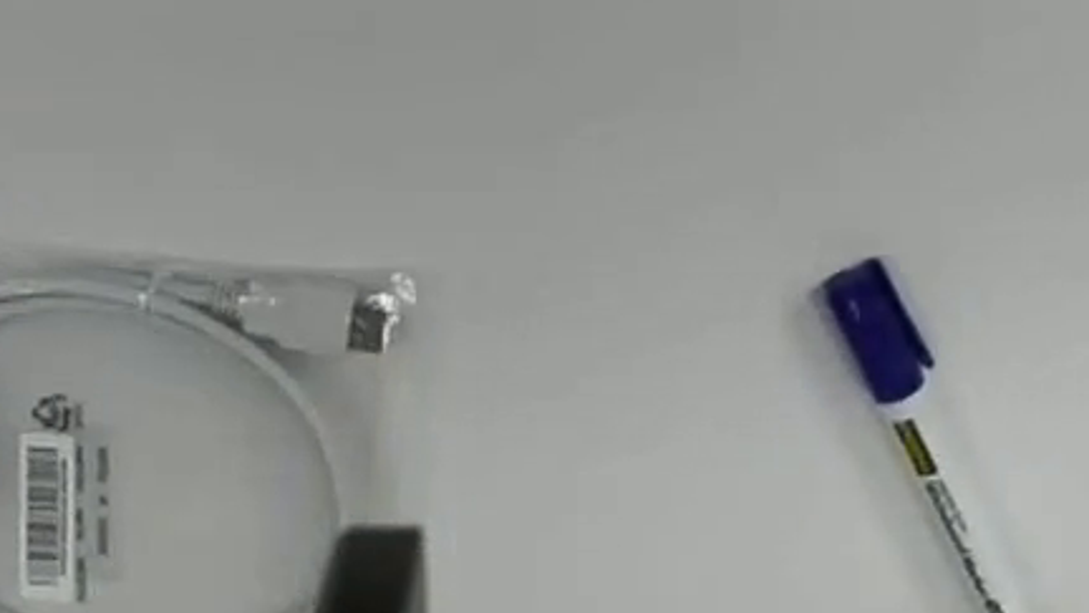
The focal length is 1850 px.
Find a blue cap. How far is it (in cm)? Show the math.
Location: (863, 306)
Opposite edges: (848, 271), (912, 394)
Apparent size = √((912 - 848)² + (394 - 271)²) = 139 px
Real size ≈ 4.0 cm
Distance = focal length · real size / apparent size = 1850 · 4.0 / 139 = 53.2 cm
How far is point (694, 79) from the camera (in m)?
0.494
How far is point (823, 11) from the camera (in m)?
0.489
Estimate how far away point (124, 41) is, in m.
0.480
